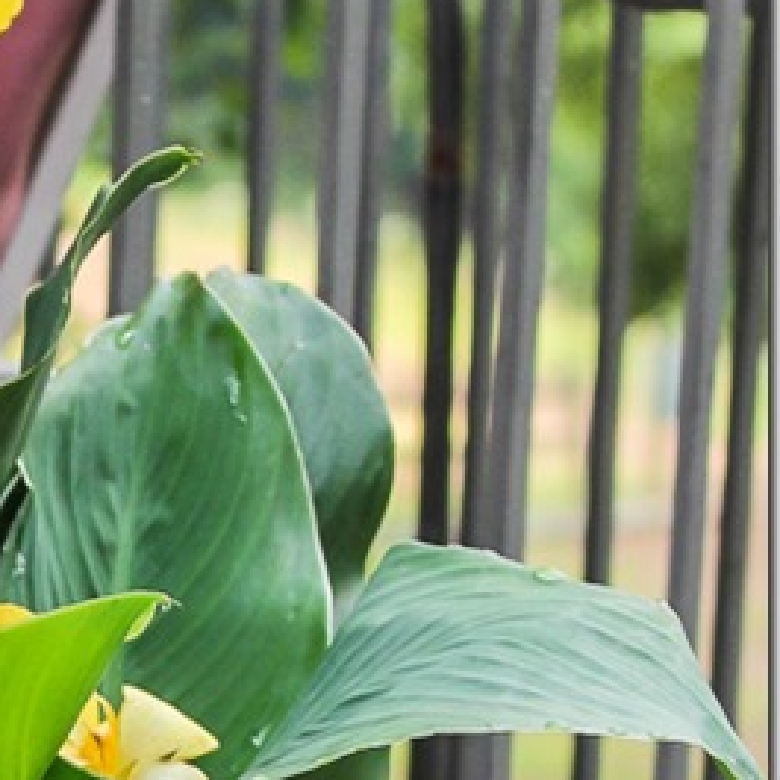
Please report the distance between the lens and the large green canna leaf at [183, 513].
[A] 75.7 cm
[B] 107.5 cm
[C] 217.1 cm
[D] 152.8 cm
D
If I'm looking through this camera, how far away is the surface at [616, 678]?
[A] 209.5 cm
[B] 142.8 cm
B
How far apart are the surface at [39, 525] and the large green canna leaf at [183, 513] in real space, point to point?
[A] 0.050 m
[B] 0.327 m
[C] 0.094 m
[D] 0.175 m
A
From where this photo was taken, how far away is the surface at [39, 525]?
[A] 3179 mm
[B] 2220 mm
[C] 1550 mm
C
